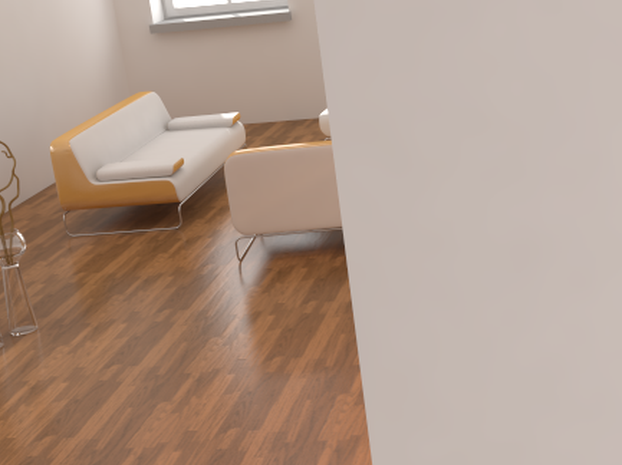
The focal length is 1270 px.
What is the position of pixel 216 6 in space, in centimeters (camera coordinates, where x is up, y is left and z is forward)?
(214, 89, 1233)

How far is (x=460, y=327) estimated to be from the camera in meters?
0.93

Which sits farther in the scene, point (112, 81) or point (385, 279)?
point (112, 81)

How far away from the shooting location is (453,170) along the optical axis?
0.90 metres

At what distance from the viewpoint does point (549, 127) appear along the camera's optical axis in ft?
2.88

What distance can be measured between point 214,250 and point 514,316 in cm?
707

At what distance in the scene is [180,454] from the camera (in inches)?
199

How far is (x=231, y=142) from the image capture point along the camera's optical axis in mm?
9958

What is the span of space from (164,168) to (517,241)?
7.72m

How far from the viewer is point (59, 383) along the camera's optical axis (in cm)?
600

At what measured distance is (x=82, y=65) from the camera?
1137 centimetres

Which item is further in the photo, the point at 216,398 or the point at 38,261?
the point at 38,261

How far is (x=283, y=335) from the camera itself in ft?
20.5

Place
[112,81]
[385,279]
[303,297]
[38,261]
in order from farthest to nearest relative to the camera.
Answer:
[112,81] → [38,261] → [303,297] → [385,279]

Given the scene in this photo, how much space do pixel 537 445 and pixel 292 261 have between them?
6.55 metres

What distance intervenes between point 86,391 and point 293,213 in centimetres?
203

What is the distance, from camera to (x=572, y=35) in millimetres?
859

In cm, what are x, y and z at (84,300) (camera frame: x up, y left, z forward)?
(-39, 127, 726)

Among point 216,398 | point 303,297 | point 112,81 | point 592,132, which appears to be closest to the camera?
point 592,132

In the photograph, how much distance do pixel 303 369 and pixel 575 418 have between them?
15.9 ft

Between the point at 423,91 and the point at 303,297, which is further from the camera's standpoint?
the point at 303,297

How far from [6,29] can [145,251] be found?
282 cm

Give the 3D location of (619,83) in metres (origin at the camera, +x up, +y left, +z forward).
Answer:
(0.10, -0.21, 0.86)
